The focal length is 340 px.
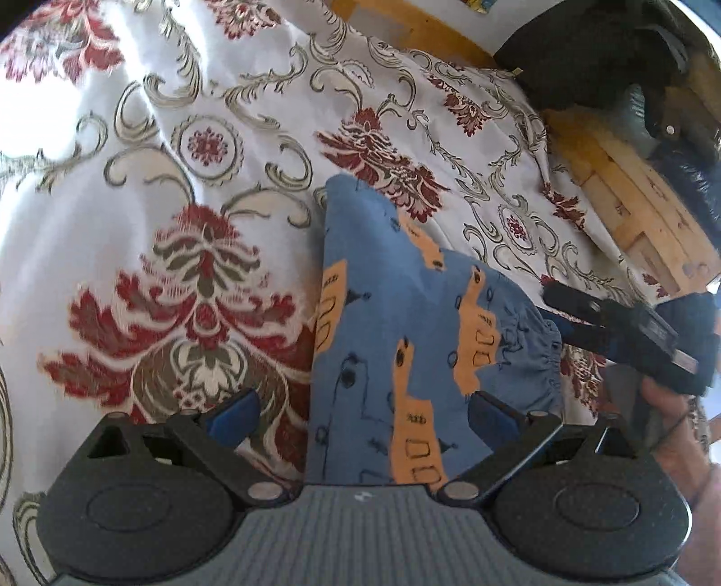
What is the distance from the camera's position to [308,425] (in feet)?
0.508

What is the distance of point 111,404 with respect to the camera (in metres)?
0.107

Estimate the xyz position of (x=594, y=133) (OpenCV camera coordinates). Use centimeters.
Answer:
(52.6, -41.2, 55.4)

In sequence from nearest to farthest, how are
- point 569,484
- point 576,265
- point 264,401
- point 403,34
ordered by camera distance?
1. point 569,484
2. point 264,401
3. point 576,265
4. point 403,34

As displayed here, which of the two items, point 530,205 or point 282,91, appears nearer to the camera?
point 282,91

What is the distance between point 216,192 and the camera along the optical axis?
0.205 meters

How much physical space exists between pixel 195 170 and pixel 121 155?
6.0 centimetres

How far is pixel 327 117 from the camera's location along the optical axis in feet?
1.067

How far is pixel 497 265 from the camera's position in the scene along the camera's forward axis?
1.069 ft

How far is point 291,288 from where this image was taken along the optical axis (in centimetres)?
19.3

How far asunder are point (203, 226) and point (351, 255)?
9.0cm

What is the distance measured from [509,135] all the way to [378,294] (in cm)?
51.6

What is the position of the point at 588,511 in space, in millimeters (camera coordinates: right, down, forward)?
(43, 39, 45)

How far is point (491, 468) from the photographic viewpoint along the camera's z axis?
0.217ft

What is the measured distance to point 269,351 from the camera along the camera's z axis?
0.537 ft

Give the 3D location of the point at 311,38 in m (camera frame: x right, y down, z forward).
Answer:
(-0.069, -0.342, 0.309)

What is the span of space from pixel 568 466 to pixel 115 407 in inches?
6.34

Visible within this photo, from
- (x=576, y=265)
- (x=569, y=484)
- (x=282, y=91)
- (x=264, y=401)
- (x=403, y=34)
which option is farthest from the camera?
(x=403, y=34)

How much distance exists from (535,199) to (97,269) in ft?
1.813

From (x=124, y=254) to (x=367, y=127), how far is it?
31.0cm

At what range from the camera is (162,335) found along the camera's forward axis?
139mm

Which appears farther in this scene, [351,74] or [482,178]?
[482,178]

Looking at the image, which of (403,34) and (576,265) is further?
(403,34)
